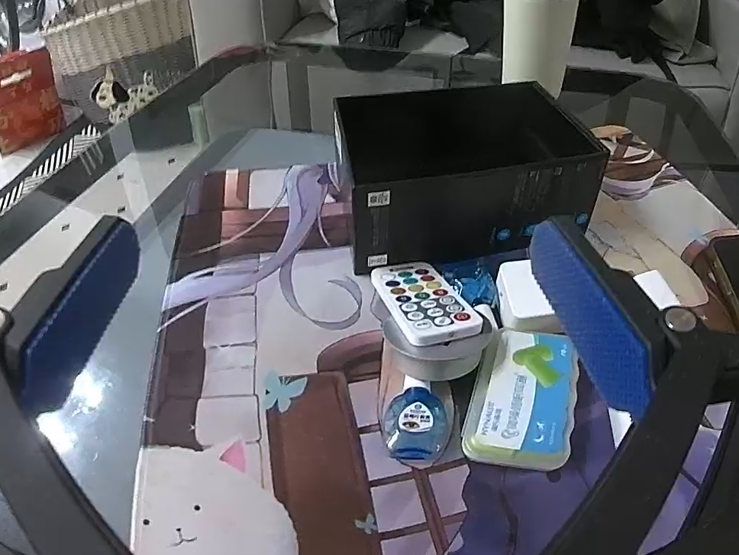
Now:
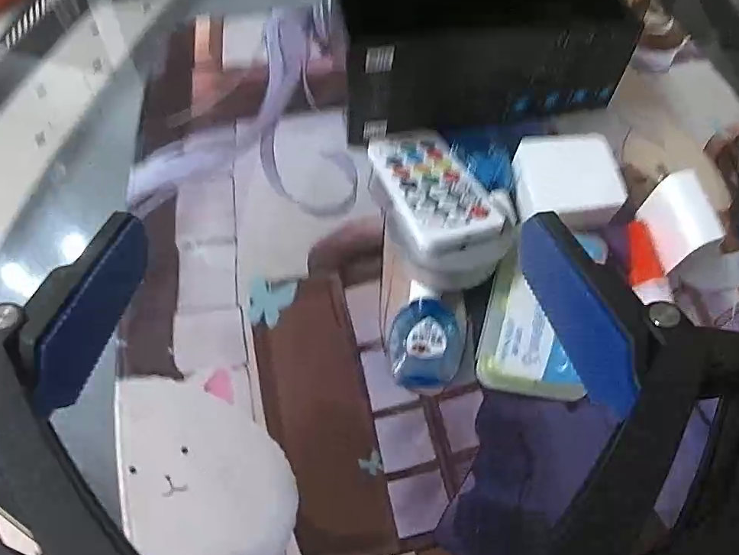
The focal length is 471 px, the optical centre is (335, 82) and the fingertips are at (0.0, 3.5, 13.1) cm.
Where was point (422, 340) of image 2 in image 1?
[412, 418]
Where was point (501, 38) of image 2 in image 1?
[479, 178]
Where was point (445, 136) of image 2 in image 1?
[437, 267]
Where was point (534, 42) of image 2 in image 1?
[511, 177]
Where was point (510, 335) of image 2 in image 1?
[490, 414]
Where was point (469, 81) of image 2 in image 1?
[457, 217]
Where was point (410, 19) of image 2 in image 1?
[408, 168]
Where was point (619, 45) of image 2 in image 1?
[587, 174]
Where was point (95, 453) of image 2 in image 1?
[111, 504]
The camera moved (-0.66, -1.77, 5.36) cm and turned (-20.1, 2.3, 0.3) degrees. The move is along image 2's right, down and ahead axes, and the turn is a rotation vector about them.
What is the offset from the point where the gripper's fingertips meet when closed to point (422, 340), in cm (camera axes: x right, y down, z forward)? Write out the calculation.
Match in image 1: (412, 418)
Lens distortion: too large to triangulate
Depth by eye: about 16.7 cm
Right of the camera: about 3.5 cm
Down from the camera: about 10.4 cm
From the fingertips = (right, down, depth) - fingertips = (3.5, 10.4, 16.7) - (0.0, 3.5, 13.1) = (3.5, 6.9, 3.6) cm
Between the fingers? no
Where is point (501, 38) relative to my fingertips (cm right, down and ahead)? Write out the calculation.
Match in image 1: (479, 178)
Lens distortion: small
With the camera's turn undone = (479, 178) rotated by (20.1, -2.3, -0.3) degrees = (457, 10)
Disparity in x = 457 - 501 = -44 px
Pixels from centre = 457 - 335 = 122 px
Depth = (focal length * move right - pixels from centre * move ahead) / disparity = (471 * (-0.66) - 122 * 5.36) / (-44) = (-310.86 - 653.92) / (-44) = -964.78 / (-44) = 21.9 cm
Right of the camera: about 8.1 cm
Down from the camera: about -2.2 cm
From the fingertips = (right, down, depth) - fingertips = (8.1, -2.2, 21.9) - (0.0, 3.5, 13.1) = (8.1, -5.7, 8.8) cm
Between the fingers? no
